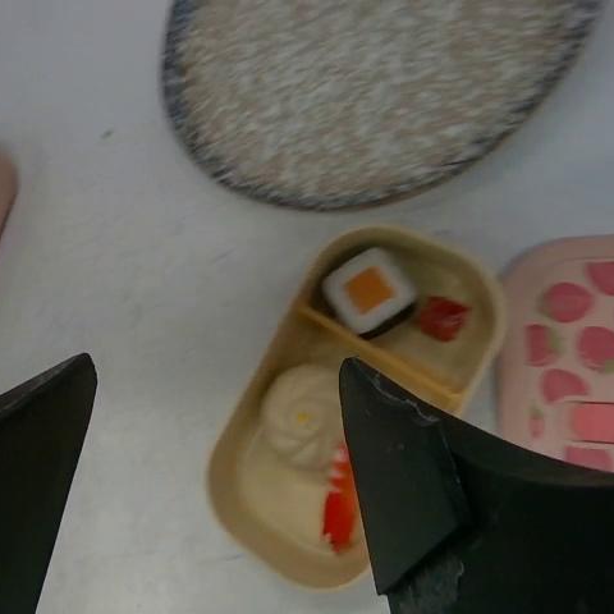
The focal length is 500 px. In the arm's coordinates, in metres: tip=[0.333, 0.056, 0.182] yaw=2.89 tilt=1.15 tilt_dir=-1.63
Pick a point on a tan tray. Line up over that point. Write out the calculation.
Tan tray: pixel (257, 495)
Where the gripper would land: (320, 396)
Error right in the picture ≈ -0.048 m
Error up in the picture ≈ -0.057 m
Picture right, in the arm's axes = (cos(yaw), sin(yaw)) = (cos(2.89), sin(2.89)) = (-0.969, 0.249)
Picture up, in the arm's axes = (-sin(yaw), cos(yaw)) = (-0.249, -0.969)
Move = error right × picture right + error up × picture up = -0.048 × (-0.969, 0.249) + (-0.057) × (-0.249, -0.969) = (0.061, 0.043) m
New position = tip + move = (0.333, 0.056) + (0.061, 0.043) = (0.394, 0.099) m
Distance to move = √(0.061² + 0.043²) = 0.075 m
Lined up already (within 0.02 m)? 0.075 ≥ 0.02, so no
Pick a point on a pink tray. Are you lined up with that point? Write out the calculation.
Pink tray: pixel (573, 357)
Where the gripper would land: (320, 396)
Error right in the picture ≈ 0.122 m
Error up in the picture ≈ 0.018 m
Picture right, in the arm's axes = (cos(yaw), sin(yaw)) = (cos(2.89), sin(2.89)) = (-0.969, 0.249)
Picture up, in the arm's axes = (-sin(yaw), cos(yaw)) = (-0.249, -0.969)
Move = error right × picture right + error up × picture up = 0.122 × (-0.969, 0.249) + 0.018 × (-0.249, -0.969) = (-0.123, 0.013) m
New position = tip + move = (0.333, 0.056) + (-0.123, 0.013) = (0.210, 0.069) m
Distance to move = √((-0.123)² + 0.013²) = 0.124 m
Lined up (within 0.02 m)? 0.124 ≥ 0.02, so no
